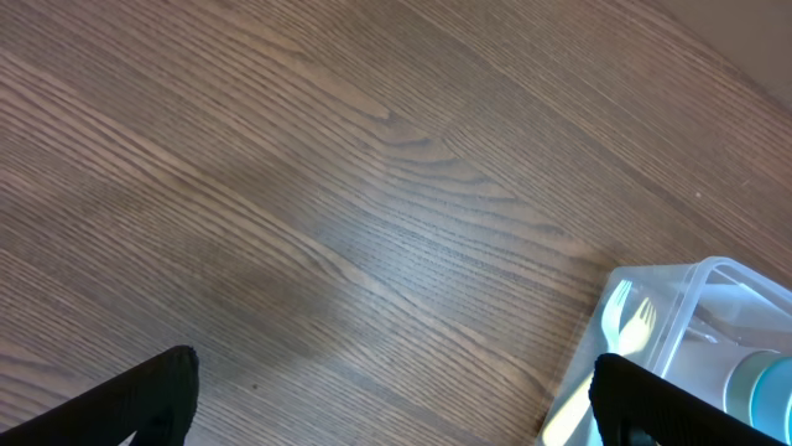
forward reach from the fingertips to the container at column 722, row 307:
20.8 cm.
lateral gap from the jaws to the container at column 722, row 307:
28.1 cm right.
